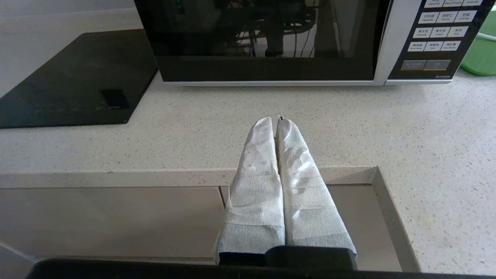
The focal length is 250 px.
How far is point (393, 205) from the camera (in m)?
0.304
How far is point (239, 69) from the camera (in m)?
0.451
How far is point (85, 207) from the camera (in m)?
0.448
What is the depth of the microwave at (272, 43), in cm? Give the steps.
Physical size ~ 50.5 cm
Edges: (149, 43), (471, 43)
Apparent size = 471 - 149 = 322 px
Depth = focal length * physical size / apparent size = 250 * 50.5 / 322 = 39.2 cm
